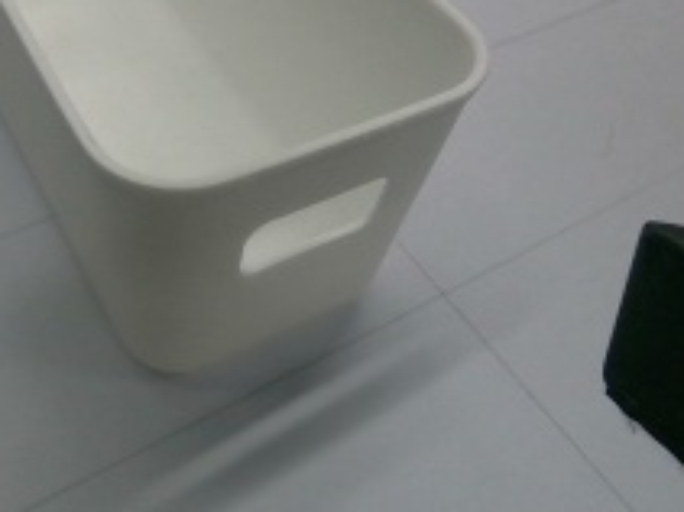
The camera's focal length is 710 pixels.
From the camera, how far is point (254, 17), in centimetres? Looks like 25.6 centimetres.
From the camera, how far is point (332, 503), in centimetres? Looks like 19.6 centimetres.
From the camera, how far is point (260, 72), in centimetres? Looks like 26.8 centimetres.
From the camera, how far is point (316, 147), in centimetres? Looks like 14.4 centimetres.
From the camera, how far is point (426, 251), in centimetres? Looks like 25.8 centimetres.
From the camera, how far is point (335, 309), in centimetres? Looks like 23.5 centimetres.
